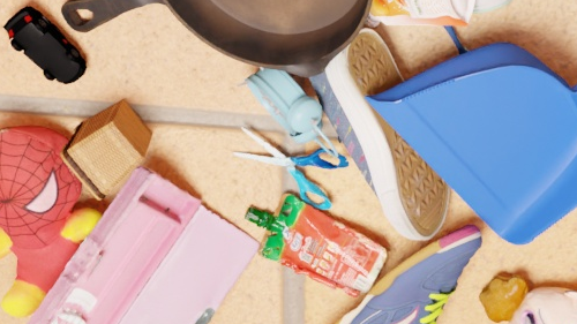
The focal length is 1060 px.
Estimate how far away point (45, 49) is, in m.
1.063
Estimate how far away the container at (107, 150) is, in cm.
107.7
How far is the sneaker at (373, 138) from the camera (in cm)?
105.1
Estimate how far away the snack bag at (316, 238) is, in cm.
112.4
